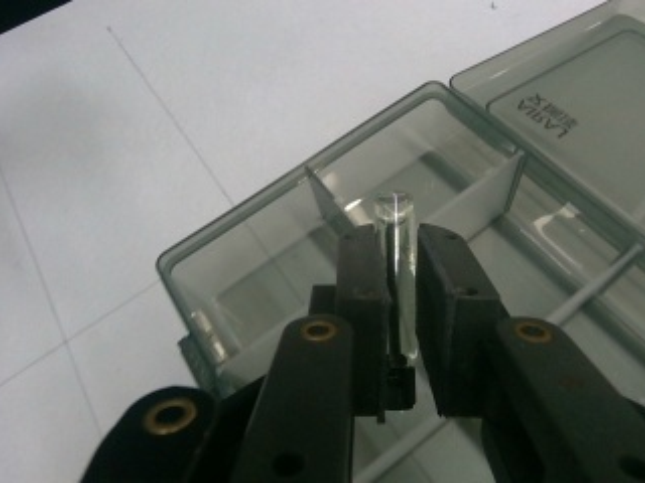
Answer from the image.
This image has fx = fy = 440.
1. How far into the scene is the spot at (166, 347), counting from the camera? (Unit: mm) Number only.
187
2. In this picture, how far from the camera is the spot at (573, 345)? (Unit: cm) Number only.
6.4
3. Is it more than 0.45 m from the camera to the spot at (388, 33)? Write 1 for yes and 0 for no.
0
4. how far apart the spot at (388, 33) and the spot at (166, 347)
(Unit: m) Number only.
0.205
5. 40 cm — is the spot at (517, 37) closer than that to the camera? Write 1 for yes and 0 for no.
1
